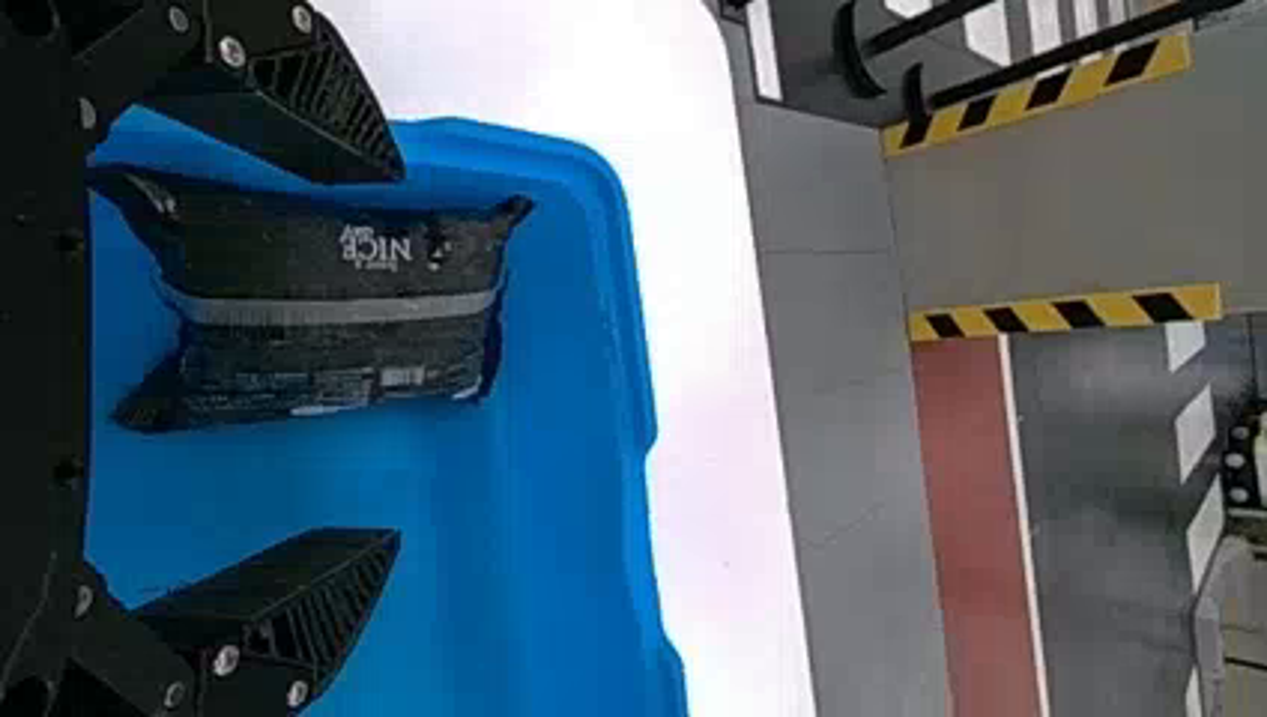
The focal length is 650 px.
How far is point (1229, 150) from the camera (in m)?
1.54
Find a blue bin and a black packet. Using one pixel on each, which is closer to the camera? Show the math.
Blue bin: pixel (515, 631), depth ~ 28.6 cm
Black packet: pixel (333, 297), depth ~ 20.1 cm
Depths: 20.1 < 28.6
Closer to the camera: black packet
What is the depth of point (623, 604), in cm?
25.8
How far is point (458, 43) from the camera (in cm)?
30.0
